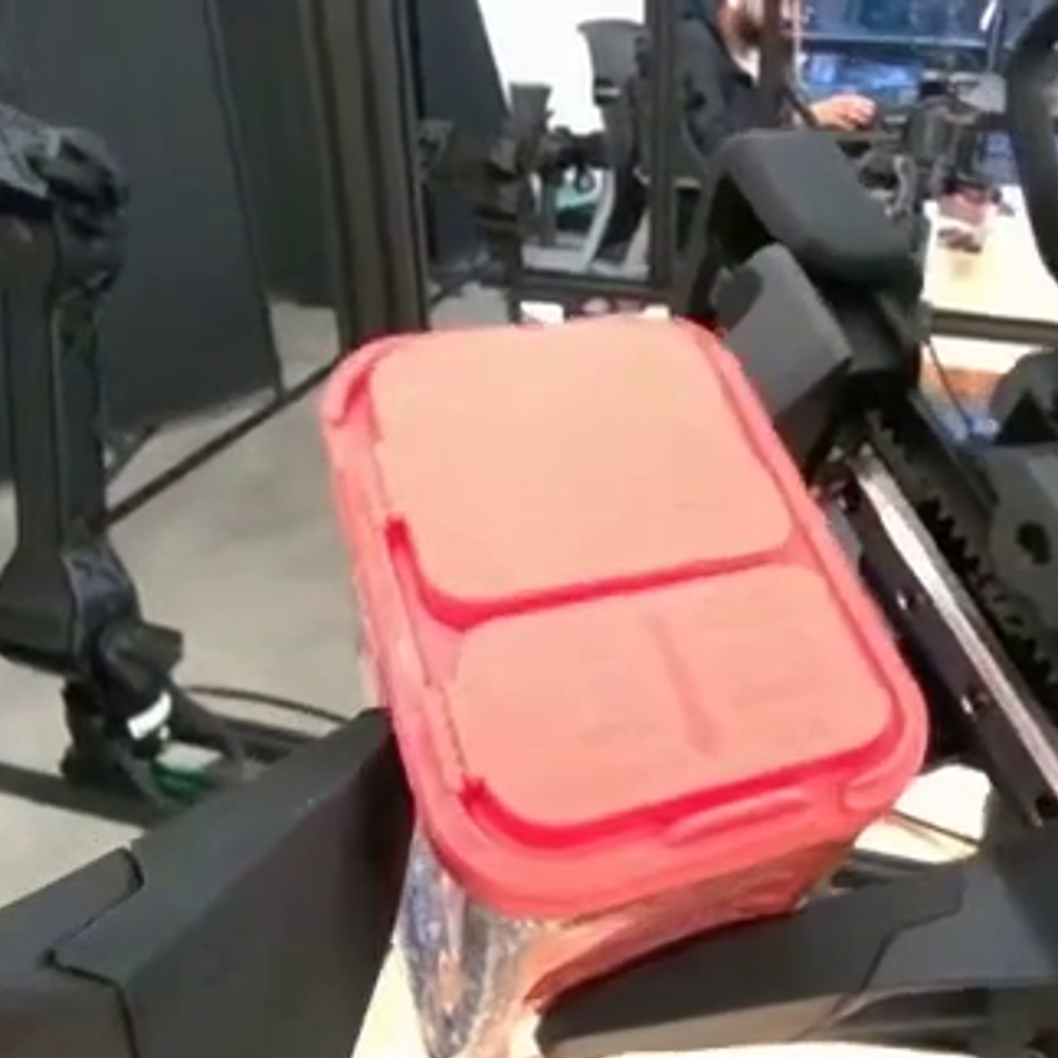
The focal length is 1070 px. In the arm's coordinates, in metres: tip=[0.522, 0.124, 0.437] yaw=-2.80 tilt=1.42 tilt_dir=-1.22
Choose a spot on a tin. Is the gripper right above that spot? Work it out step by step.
Tin: at (607, 656)
Spot straight below the gripper: (771, 768)
Error right in the image ≈ -0.015 m
Error up in the image ≈ -0.014 m, ignoring height (the point only appears above the landing spot because of the viewpoint)
Image right, in the arm's axes = (cos(yaw), sin(yaw)) = (cos(-2.80), sin(-2.80)) = (-0.942, -0.335)
Image up, in the arm's axes = (-sin(yaw), cos(yaw)) = (0.335, -0.942)
Move = error right × image right + error up × image up = -0.015 × (-0.942, -0.335) + (-0.014) × (0.335, -0.942) = (0.009, 0.018) m
Target = tip + move = (0.522, 0.124) + (0.009, 0.018) = (0.531, 0.142) m
Distance to move = √(0.009² + 0.018²) = 0.02012 m
Lined up (within 0.02 m)? 0.02012 ≥ 0.02, so no
